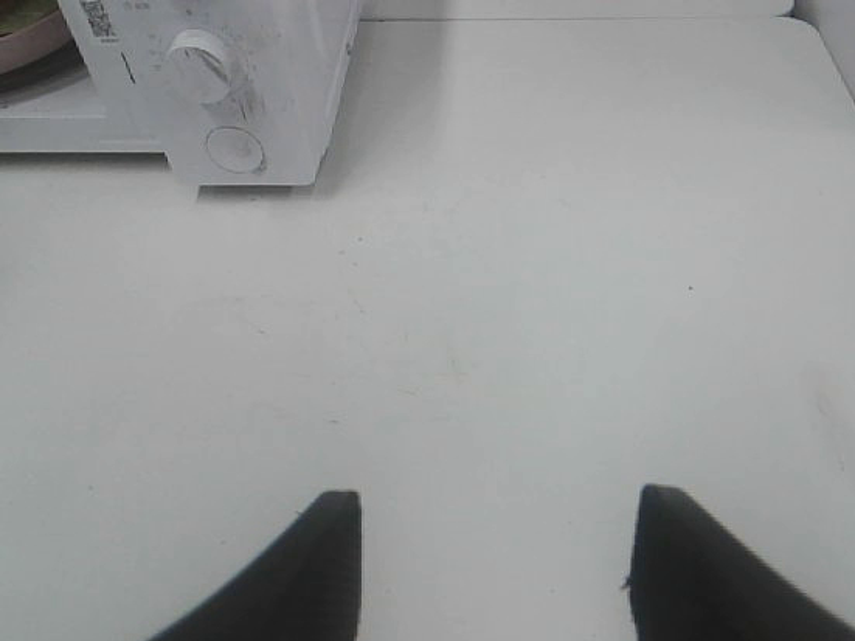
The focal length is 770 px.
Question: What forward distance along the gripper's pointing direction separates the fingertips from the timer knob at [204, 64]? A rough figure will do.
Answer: 36 cm

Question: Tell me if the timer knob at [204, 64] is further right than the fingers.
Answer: no

